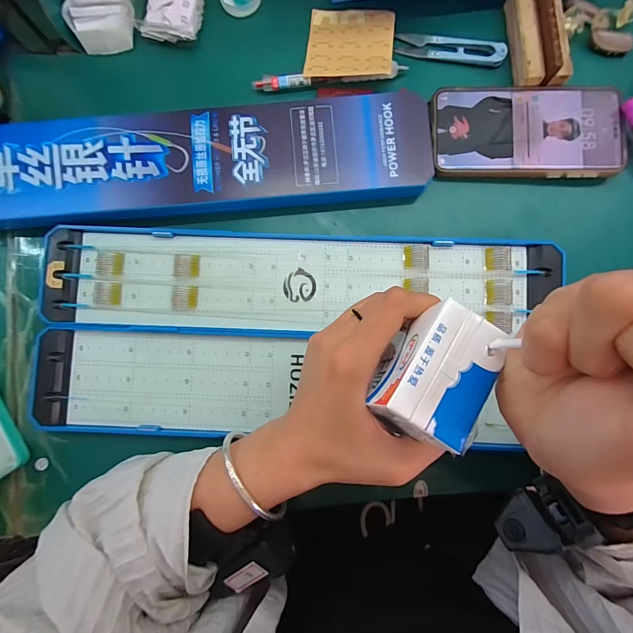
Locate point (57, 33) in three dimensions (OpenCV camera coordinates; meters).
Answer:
(-0.239, -0.261, 0.328)

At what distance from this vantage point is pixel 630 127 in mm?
312

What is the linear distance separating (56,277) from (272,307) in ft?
0.630

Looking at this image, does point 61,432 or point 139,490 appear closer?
point 139,490

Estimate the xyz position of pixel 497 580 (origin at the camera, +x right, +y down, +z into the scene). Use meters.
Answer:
(0.152, 0.222, 0.300)

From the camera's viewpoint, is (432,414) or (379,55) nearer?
(432,414)

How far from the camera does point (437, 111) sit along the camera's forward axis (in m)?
0.324

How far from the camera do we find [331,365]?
203mm

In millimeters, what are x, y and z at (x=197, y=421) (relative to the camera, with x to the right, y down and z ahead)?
(-103, 91, 308)

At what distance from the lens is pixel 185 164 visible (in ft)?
1.007

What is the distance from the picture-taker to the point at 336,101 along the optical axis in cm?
31.2

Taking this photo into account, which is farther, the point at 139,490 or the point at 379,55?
the point at 379,55

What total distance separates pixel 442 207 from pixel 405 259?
0.201 feet

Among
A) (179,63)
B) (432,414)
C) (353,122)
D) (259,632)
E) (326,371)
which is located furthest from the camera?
(179,63)

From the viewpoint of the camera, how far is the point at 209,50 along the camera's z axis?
35.6cm

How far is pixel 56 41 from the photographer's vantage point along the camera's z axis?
13.36 inches

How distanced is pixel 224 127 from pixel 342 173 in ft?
0.365

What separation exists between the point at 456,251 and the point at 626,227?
0.517 ft

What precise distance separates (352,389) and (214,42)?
37.0cm

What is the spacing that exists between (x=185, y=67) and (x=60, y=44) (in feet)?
0.379

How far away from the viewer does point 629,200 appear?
32.1cm

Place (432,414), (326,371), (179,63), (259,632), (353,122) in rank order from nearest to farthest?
(432,414)
(326,371)
(259,632)
(353,122)
(179,63)

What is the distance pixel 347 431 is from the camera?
8.15 inches
